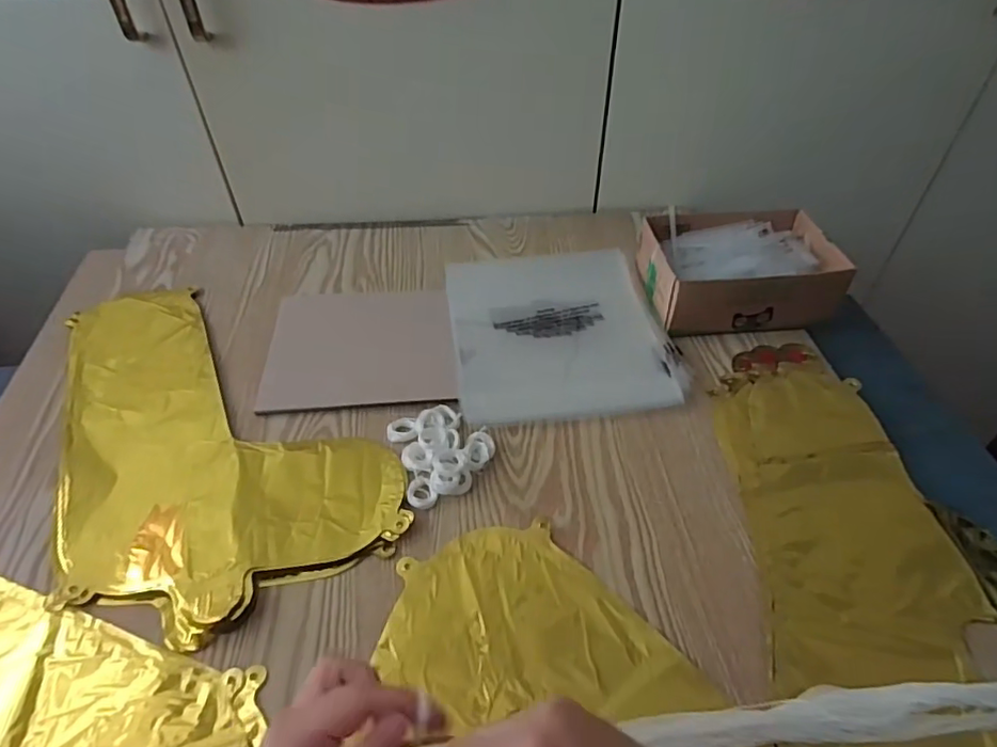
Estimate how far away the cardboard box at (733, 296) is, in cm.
62.7
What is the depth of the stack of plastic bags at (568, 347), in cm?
60.9
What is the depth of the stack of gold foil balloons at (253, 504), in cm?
53.0
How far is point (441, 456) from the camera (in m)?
0.492
